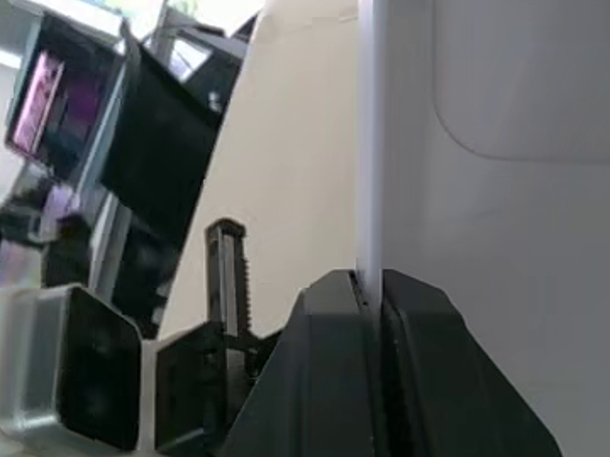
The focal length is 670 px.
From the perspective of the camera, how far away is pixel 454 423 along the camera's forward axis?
0.064 metres

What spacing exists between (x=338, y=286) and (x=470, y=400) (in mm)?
26

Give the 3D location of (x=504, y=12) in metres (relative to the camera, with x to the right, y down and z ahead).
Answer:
(0.038, -0.041, 0.128)

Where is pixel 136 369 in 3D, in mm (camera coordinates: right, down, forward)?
(-53, 45, 210)

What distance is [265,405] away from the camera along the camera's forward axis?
68 millimetres

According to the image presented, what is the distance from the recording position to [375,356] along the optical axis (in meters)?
0.075

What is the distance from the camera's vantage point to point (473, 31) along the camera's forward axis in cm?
12.8

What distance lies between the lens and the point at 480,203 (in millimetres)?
126

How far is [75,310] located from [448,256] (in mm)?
112

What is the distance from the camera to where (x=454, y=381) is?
0.222ft

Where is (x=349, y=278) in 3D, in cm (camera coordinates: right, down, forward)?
(0.6, 0.7, 9.2)

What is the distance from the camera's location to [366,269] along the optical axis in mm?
85

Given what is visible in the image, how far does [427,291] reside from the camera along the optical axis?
8.2 cm

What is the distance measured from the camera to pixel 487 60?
0.419 ft
